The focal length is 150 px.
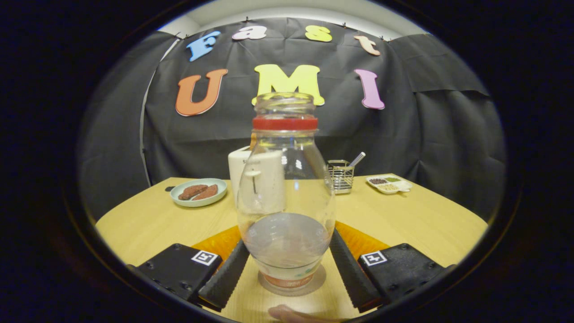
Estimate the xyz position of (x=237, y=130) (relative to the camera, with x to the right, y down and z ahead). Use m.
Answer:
(-0.235, -0.186, 0.603)

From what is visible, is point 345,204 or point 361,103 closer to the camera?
point 345,204

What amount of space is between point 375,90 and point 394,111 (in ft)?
0.598

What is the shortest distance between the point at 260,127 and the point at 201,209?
0.355 m

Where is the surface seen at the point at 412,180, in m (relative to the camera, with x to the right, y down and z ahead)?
(0.827, 0.103, 0.747)

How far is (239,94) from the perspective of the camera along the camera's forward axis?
0.582 meters

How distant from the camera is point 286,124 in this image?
73mm

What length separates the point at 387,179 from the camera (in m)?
0.493

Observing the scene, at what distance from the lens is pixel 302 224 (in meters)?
0.079

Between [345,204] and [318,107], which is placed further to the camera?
[318,107]

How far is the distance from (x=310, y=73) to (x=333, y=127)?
0.344m

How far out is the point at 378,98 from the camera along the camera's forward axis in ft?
2.041

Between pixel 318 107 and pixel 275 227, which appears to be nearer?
pixel 275 227

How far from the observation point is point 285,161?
0.248ft

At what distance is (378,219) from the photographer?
266 mm

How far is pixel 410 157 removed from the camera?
708mm

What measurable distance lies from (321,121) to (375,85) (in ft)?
1.496
